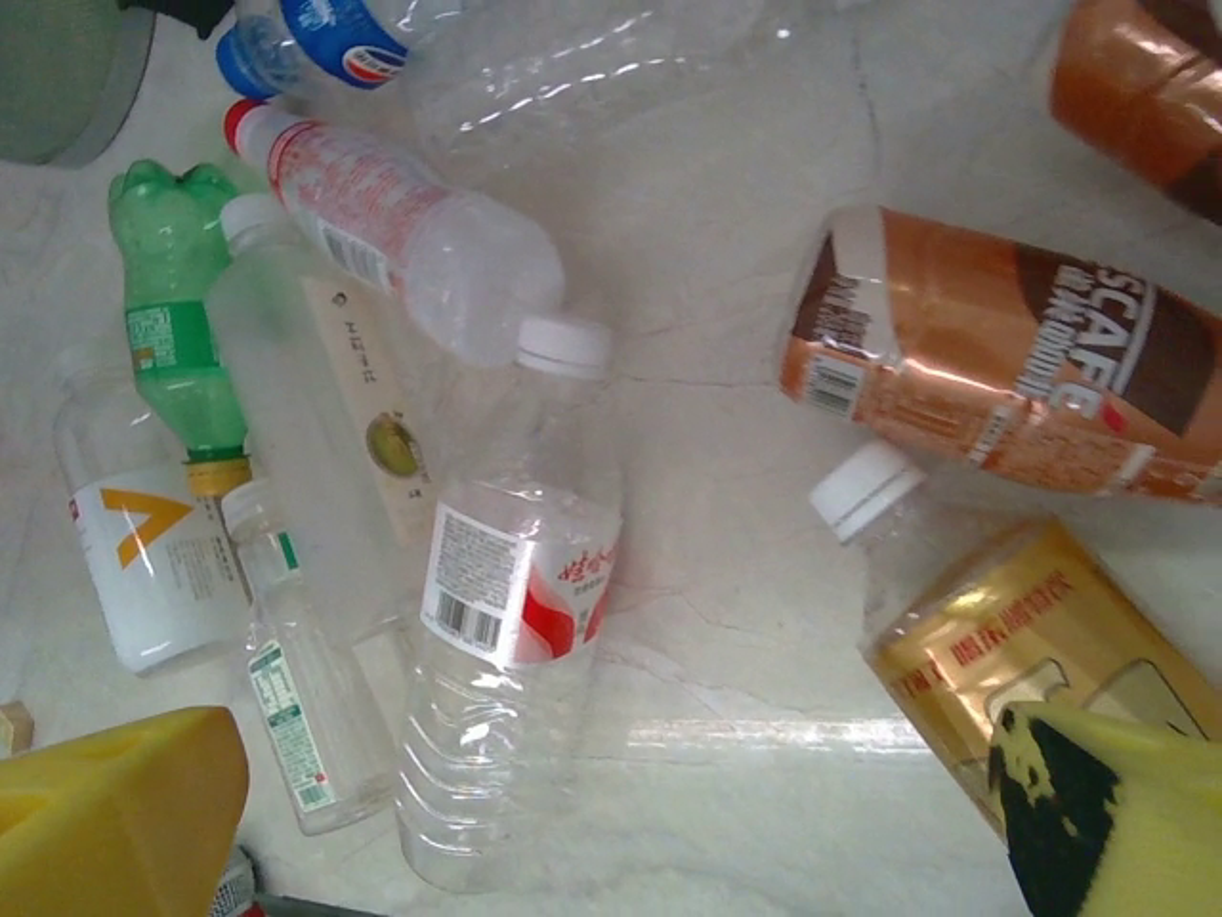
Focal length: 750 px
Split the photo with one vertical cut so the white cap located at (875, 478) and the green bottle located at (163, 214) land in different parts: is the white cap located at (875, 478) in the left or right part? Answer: Right.
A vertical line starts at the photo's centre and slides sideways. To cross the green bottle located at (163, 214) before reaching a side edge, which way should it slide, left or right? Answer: Left.
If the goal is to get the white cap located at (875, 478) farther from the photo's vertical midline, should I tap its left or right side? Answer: Left.
